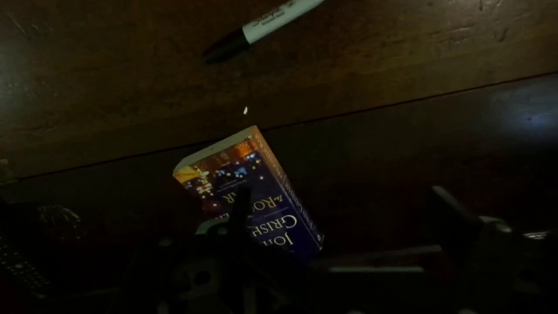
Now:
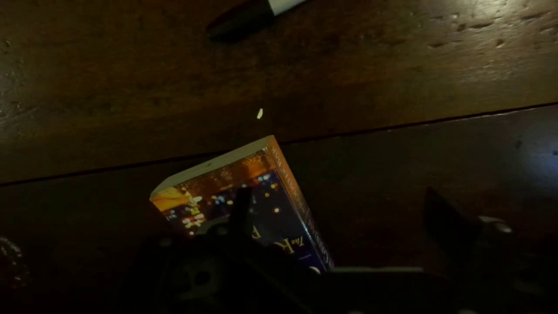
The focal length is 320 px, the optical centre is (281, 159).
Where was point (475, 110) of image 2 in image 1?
[399, 100]
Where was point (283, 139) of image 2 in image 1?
[263, 127]
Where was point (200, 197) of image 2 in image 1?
[208, 171]
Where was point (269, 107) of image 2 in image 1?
[251, 105]
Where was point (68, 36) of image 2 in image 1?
[104, 63]
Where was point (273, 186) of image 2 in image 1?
[257, 161]
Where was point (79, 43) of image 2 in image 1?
[111, 67]
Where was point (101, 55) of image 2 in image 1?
[128, 75]
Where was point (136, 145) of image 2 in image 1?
[158, 137]
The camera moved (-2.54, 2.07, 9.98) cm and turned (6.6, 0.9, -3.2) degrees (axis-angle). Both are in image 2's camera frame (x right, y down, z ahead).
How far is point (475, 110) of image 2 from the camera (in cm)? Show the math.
In image 1: (399, 100)
Lens distortion: small
Corrected for the turn = (399, 100) rotated by (-6.6, -0.9, 3.2) degrees = (394, 144)
Parallax in x = 394 − 475 = -81 px
Pixels from centre = 394 − 281 = 113 px
Depth = (focal length × move right − pixels from centre × move ahead) ÷ parallax = (320 × (-2.54) − 113 × 9.98) ÷ (-81) = (-812.8 − 1127.74) ÷ (-81) = -1940.54 ÷ (-81) = 24.0 cm
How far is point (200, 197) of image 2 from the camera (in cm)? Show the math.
In image 1: (208, 171)
Lens distortion: small
Corrected for the turn = (208, 171) rotated by (-6.6, -0.9, 3.2) degrees = (200, 204)
Parallax in y = 204 − 197 = 7 px, too small to triangulate
Estimated depth ≈ 24.3 cm
